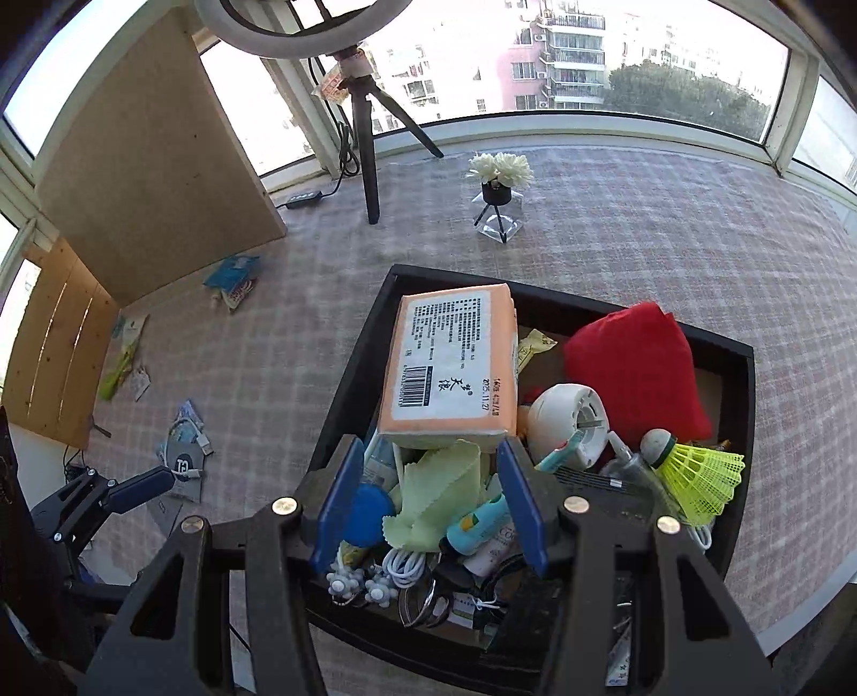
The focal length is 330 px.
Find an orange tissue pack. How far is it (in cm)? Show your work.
Location: (449, 359)
Edges: (387, 366), (516, 368)
Size in pixels = sqrt((516 - 387)^2 + (368 - 366)^2) = 129 px
Physical size: about 8.9 cm
Distance = focal length * physical size / size in pixels = 330 * 8.9 / 129 = 22.8 cm
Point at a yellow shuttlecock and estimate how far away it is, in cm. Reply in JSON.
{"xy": [697, 477], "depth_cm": 15.7}
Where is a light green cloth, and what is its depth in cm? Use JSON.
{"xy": [443, 491], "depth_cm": 18.6}
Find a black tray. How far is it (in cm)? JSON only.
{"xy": [348, 376], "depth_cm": 26.9}
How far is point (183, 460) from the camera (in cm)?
32.2
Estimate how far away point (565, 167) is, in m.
0.38
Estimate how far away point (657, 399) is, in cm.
20.1
